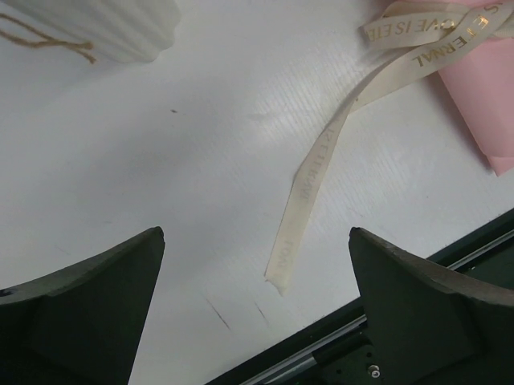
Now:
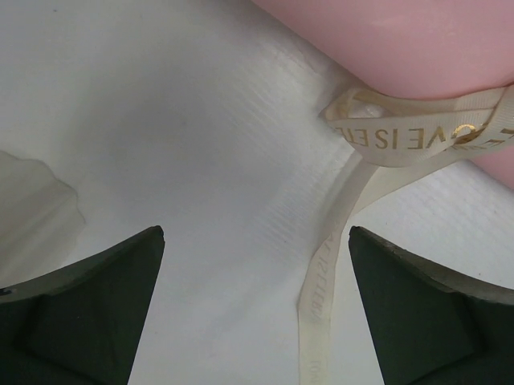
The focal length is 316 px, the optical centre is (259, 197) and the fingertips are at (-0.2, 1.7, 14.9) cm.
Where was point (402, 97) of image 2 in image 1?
[419, 1]
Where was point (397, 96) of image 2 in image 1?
[416, 1]
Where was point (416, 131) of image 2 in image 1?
[422, 21]
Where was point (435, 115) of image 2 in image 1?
[435, 12]
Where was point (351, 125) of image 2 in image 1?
[381, 23]
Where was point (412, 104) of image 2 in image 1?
[423, 5]
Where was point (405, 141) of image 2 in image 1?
[415, 27]
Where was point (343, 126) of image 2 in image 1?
[375, 26]
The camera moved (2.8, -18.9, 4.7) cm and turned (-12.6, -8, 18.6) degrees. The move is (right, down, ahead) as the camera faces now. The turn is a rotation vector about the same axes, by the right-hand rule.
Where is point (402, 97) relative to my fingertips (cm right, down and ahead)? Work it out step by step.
Match in image 1: (419, 1)
Lens distortion: small
Corrected for the turn = (419, 1) rotated by (12.6, 8, -18.6) degrees = (413, -202)
Shift in y = -202 - 97 = -299 px
Pixels from centre = -202 - 197 = -399 px
Depth = (focal length · move down - pixels from centre · move ahead) / shift = (316 · (-18.9) - (-399) · 4.7) / (-299) = (-5972.4 - (-1875.3)) / (-299) = -4097.1 / (-299) = 13.7 cm
Right of the camera = (x - centre x) · depth / focal length = (402 - 259) · 13.7 / 316 = 6.2 cm
Down from the camera = (y - centre y) · depth / focal length = (97 - 197) · 13.7 / 316 = -4.3 cm
Offset = (right, down, depth) - fingertips = (6.2, -4.3, 13.7) - (-0.2, 1.7, 14.9) = (6.4, -6.0, -1.2) cm
Between the fingers? no
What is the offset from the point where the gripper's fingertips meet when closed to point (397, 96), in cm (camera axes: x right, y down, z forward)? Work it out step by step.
Match in image 1: (416, 1)
Lens distortion: small
Corrected for the turn = (416, 1) rotated by (12.6, 8, -18.6) degrees = (409, -200)
Shift in y = -200 - 96 = -296 px
Pixels from centre = -200 - 197 = -397 px
Depth = (focal length · move down - pixels from centre · move ahead) / shift = (316 · (-18.9) - (-397) · 4.7) / (-296) = (-5972.4 - (-1865.9)) / (-296) = -4106.5 / (-296) = 13.9 cm
Right of the camera = (x - centre x) · depth / focal length = (397 - 259) · 13.9 / 316 = 6.1 cm
Down from the camera = (y - centre y) · depth / focal length = (96 - 197) · 13.9 / 316 = -4.4 cm
Offset = (right, down, depth) - fingertips = (6.1, -4.4, 13.9) - (-0.2, 1.7, 14.9) = (6.3, -6.1, -1.0) cm
Between the fingers? no
